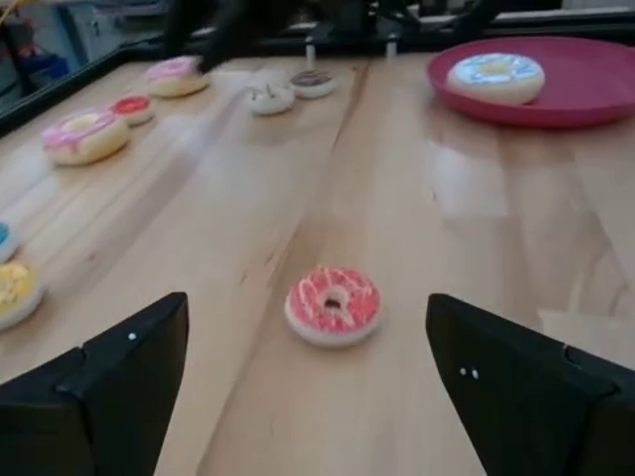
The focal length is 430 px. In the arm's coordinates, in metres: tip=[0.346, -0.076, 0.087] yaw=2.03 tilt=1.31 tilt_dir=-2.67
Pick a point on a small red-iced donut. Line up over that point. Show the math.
Small red-iced donut: pixel (334, 303)
Spot straight below the gripper: below the image
Offset right in the image ≈ 0.016 m
Offset up in the image ≈ 0.086 m
Image right, in the arm's axes = (cos(yaw), sin(yaw)) = (cos(2.03), sin(2.03)) = (-0.443, 0.896)
Image up, in the arm's axes = (-sin(yaw), cos(yaw)) = (-0.896, -0.443)
Move = offset right × image right + offset up × image up = 0.016 × (-0.443, 0.896) + 0.086 × (-0.896, -0.443) = (-0.084, -0.024) m
New position = tip + move = (0.346, -0.076) + (-0.084, -0.024) = (0.262, -0.100) m
Length of the move = √((-0.084)² + (-0.024)²) = 0.087 m
Lined up before moving (within 0.02 m)? 0.087 ≥ 0.02, so no
